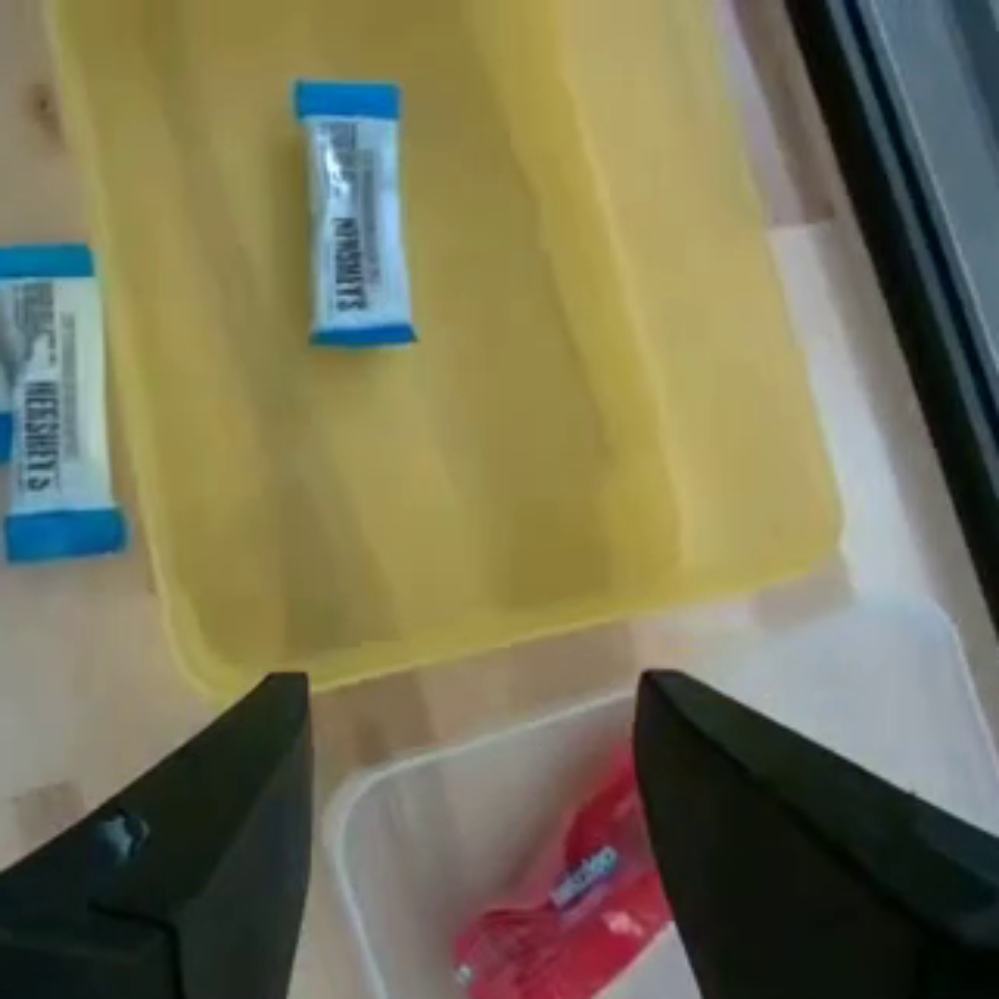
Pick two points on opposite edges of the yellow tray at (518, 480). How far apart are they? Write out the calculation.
True size ≈ 19.1 cm
Opposite edges: (113, 361), (757, 215)
Size in the image = √((757 − 113)² + (361 − 215)²) = 660 px
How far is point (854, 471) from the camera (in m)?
0.36
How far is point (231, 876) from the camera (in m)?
0.07
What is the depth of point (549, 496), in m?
0.33
